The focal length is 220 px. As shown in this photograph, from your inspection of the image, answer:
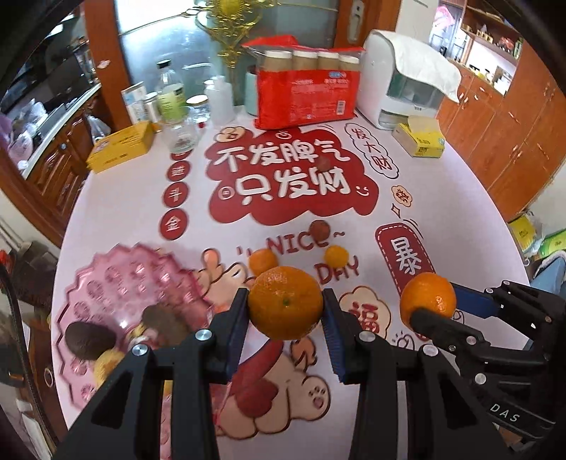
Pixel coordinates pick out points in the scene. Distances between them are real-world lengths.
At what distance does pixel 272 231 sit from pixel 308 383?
22.9 cm

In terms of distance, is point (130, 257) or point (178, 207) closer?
point (130, 257)

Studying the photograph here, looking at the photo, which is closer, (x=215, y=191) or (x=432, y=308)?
(x=432, y=308)

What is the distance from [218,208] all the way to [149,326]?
219 millimetres

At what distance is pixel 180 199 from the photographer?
1.198 ft

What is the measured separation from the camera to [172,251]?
31.4 centimetres

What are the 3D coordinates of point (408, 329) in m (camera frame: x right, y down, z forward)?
(0.192, 0.135, 0.268)

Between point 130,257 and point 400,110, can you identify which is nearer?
point 130,257

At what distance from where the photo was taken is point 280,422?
0.203 meters

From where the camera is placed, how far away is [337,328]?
0.278ft

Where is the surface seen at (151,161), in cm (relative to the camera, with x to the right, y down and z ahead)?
(-30.4, -18.3, 42.0)

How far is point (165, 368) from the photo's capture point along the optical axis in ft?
0.208

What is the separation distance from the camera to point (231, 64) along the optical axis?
45.8 cm

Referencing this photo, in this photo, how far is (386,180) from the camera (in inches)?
16.49

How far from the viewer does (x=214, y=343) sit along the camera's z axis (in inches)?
2.96

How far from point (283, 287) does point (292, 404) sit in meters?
0.217

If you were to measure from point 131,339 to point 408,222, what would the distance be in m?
0.511
